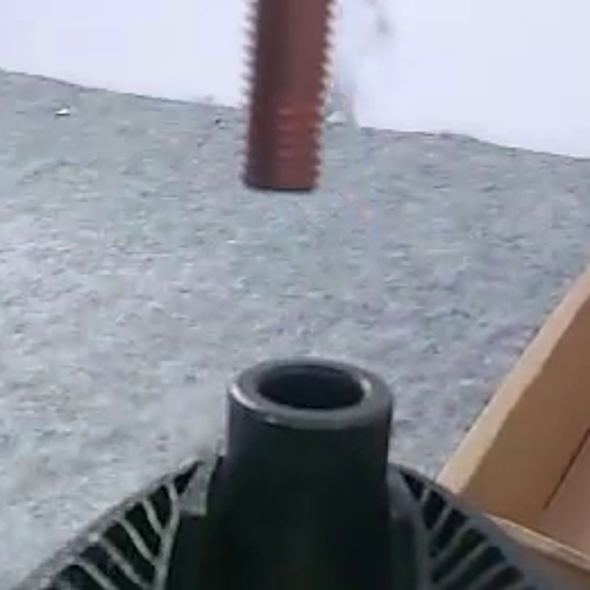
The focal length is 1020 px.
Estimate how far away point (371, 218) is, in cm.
43.0
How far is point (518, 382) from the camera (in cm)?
23.3
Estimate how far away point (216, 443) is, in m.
0.293
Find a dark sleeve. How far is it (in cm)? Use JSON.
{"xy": [309, 434], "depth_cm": 10.7}
